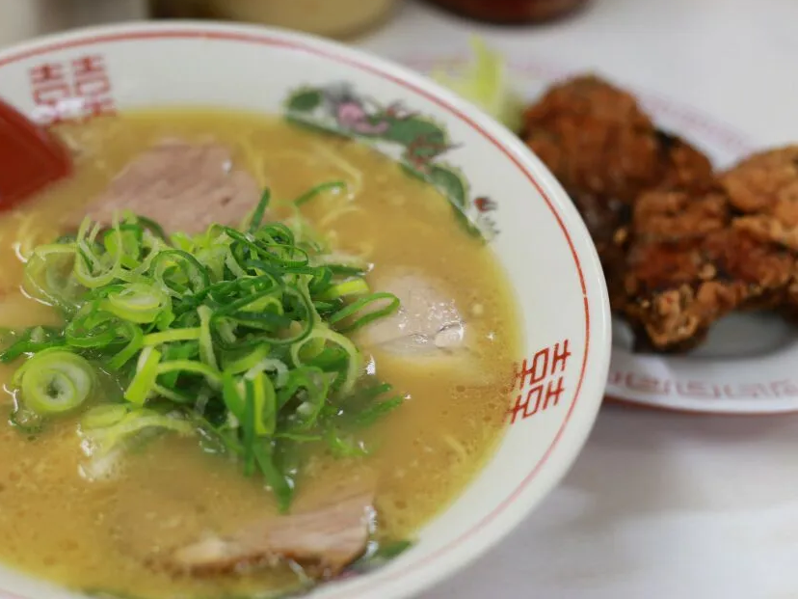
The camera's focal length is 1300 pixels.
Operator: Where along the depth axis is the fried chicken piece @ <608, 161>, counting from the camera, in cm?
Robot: about 42.4cm
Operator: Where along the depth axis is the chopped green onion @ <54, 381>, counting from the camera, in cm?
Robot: about 32.5cm
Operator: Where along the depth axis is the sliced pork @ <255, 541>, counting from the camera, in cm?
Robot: about 30.0cm
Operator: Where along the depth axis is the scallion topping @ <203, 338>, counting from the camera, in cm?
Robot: about 31.5cm
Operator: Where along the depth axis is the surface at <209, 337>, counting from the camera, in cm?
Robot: about 31.6cm
